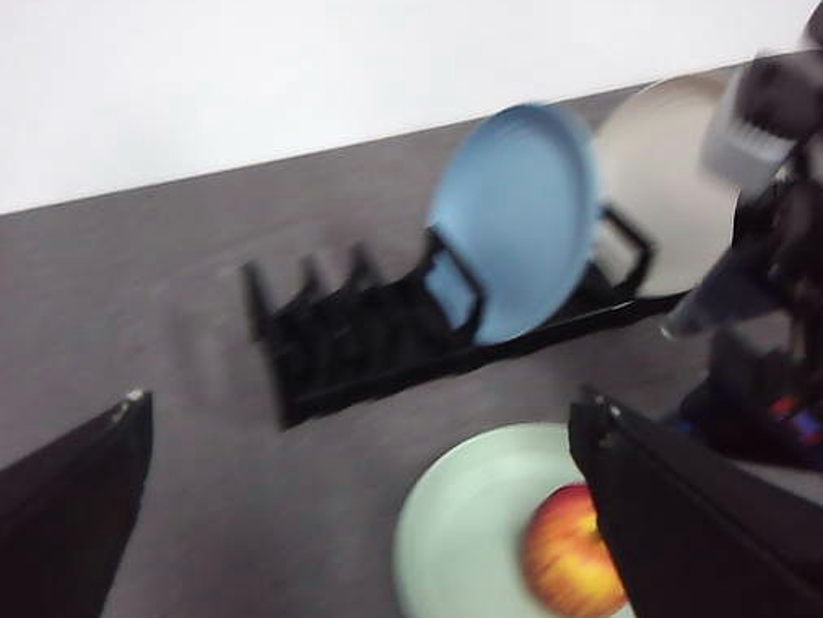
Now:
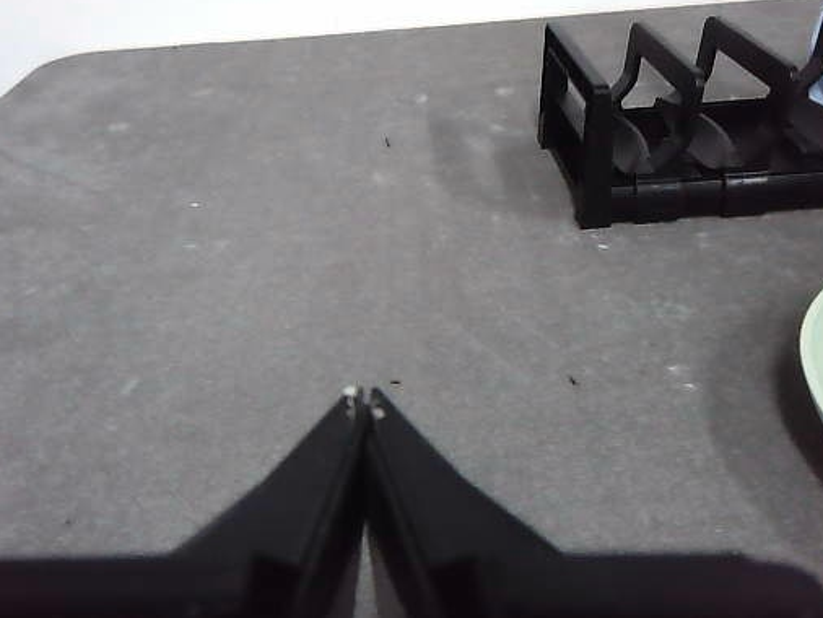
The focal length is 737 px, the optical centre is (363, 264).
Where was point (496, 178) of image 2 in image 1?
[220, 383]
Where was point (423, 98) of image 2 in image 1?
[157, 288]
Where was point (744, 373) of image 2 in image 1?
[376, 549]
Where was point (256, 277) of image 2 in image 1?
hidden
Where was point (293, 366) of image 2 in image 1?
hidden
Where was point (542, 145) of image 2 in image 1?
[254, 341]
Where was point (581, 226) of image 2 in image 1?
[283, 427]
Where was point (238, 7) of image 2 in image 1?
out of view
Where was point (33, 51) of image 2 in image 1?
out of view
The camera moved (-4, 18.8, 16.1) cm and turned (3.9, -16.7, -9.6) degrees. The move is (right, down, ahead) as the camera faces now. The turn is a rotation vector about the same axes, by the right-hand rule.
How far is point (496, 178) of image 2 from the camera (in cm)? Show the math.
Same point in image 1: (220, 383)
Lens distortion: small
Corrected for the turn = (220, 383) rotated by (-3.9, 16.7, 9.6) degrees = (413, 425)
Shift in y = 425 − 178 = 247 px
Pixels from centre = 425 − 264 = 161 px
Depth = (focal length × move down − pixels from centre × move ahead) / shift = (737 × 18.8 − 161 × 16.1) / 247 = (13855.6 − 2592.1) / 247 = 11263.5 / 247 = 45.6 cm
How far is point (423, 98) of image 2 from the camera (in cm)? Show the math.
Same point in image 1: (157, 288)
Lens distortion: small
Corrected for the turn = (157, 288) rotated by (-3.9, 16.7, 9.6) degrees = (371, 321)
Shift in y = 321 − 98 = 223 px
Pixels from centre = 321 − 264 = 57 px
Depth = (focal length × move down − pixels from centre × move ahead) / shift = (737 × 18.8 − 57 × 16.1) / 223 = (13855.6 − 917.7) / 223 = 12937.9 / 223 = 58.0 cm
